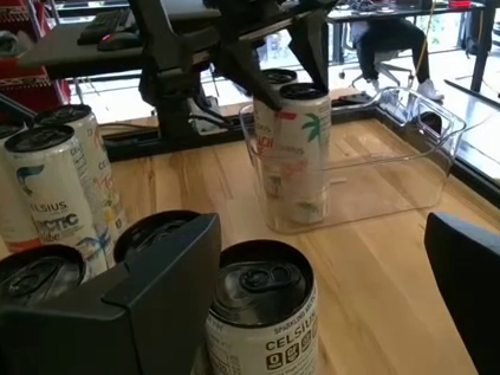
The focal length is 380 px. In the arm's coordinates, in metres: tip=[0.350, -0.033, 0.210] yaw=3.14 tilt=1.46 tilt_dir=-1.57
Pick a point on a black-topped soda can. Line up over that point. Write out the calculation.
Black-topped soda can: at (41, 272)
Where the gripper would land: below the image
Gap right in the image ~ -0.141 m
Gap up in the image ~ 0.056 m
Image right, in the arm's axes = (cos(yaw), sin(yaw)) = (cos(3.14), sin(3.14)) = (-1.000, 0.002)
Image up, in the arm's axes = (-sin(yaw), cos(yaw)) = (-0.002, -1.000)
Move = gap right * image right + gap up * image up = -0.141 * (-1.000, 0.002) + 0.056 * (-0.002, -1.000) = (0.141, -0.056) m
New position = tip + move = (0.350, -0.033) + (0.141, -0.056) = (0.491, -0.089) m
Length of the move = sqrt(0.141**2 + (-0.056)**2) = 0.152 m
Lined up to begin with (within 0.02 m)? 0.152 >= 0.02, so no
